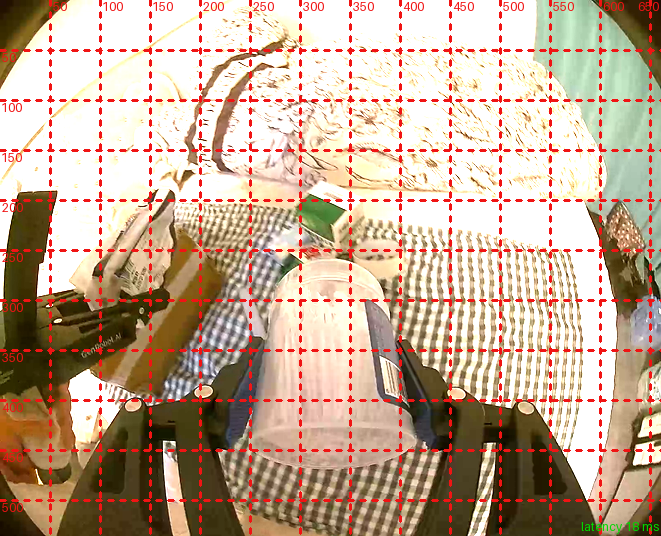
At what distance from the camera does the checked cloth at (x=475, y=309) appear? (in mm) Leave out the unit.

336

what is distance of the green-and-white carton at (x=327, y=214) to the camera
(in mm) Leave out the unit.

390

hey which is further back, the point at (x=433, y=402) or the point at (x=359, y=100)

point at (x=359, y=100)

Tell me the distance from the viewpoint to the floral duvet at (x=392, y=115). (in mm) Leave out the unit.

400

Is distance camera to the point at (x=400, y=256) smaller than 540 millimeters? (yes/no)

Yes.

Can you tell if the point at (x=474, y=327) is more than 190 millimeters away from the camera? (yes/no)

Yes.

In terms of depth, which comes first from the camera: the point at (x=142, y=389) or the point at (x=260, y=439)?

point at (x=260, y=439)

